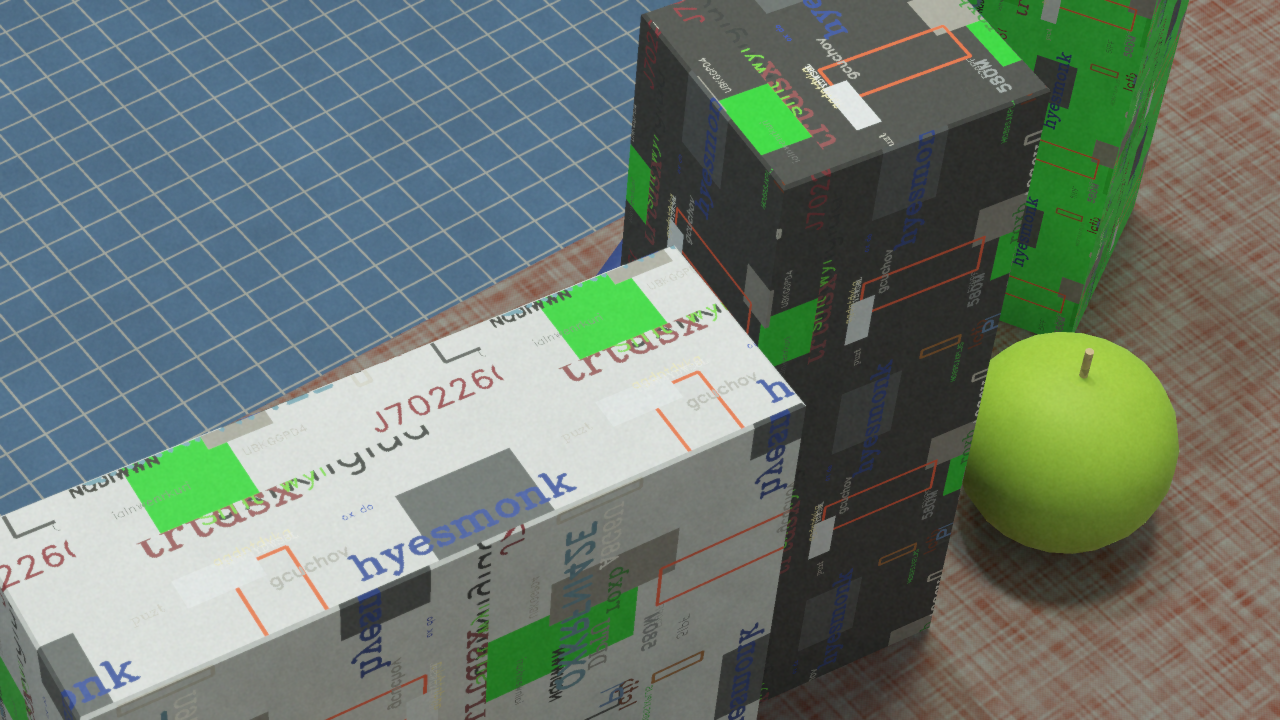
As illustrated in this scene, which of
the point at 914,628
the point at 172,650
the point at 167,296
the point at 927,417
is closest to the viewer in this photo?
the point at 172,650

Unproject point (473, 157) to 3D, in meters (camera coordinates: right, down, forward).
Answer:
(-0.107, -0.130, 1.893)

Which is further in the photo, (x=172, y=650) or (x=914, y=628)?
(x=914, y=628)

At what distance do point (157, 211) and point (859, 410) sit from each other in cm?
116.2

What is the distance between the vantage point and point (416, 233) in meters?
1.846

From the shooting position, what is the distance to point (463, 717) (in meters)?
0.644

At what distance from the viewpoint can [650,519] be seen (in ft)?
2.064

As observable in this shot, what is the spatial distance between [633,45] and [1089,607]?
3.801ft

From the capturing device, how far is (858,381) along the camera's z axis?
734mm

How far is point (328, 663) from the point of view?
0.600 metres

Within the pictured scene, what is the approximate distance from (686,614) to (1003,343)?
283 millimetres

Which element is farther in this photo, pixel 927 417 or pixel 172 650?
pixel 927 417

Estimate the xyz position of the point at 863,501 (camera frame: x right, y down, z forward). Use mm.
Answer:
(59, 37, 777)

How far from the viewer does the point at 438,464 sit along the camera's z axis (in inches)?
24.17

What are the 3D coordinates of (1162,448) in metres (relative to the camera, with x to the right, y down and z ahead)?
(0.148, 0.025, 0.837)

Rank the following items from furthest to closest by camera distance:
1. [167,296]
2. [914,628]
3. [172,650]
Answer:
[167,296] > [914,628] > [172,650]

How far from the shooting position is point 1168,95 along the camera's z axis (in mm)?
1002

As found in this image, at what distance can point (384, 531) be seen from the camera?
601 mm

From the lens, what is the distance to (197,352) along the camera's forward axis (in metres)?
1.770

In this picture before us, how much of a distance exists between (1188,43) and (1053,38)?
195 mm

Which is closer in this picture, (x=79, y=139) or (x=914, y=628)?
(x=914, y=628)

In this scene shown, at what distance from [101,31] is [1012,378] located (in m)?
1.223

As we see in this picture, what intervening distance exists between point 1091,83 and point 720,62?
193 mm
